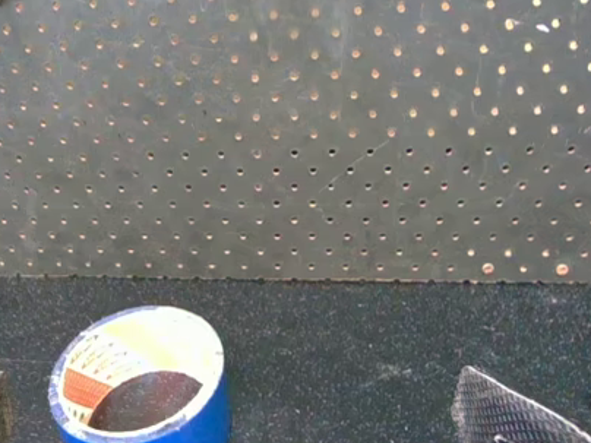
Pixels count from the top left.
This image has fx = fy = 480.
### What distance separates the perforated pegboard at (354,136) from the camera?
33.5 centimeters

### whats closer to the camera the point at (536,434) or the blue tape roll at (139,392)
The point at (536,434)

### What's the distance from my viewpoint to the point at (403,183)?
34.9 centimeters

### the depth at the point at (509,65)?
31.6 centimeters

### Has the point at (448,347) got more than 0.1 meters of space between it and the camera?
Yes

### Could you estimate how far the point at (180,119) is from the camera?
32.9 centimeters

